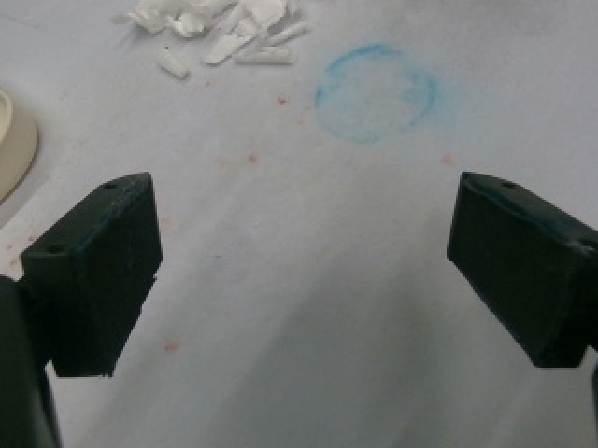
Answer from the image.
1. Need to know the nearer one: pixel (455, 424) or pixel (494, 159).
pixel (455, 424)
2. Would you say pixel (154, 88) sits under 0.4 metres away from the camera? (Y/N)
Y
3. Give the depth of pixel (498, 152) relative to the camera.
0.133 metres
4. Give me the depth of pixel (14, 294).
0.066 metres
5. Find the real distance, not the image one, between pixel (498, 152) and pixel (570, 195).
0.024 metres
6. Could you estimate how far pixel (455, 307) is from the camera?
0.115 metres
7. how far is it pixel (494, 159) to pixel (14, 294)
0.132 metres
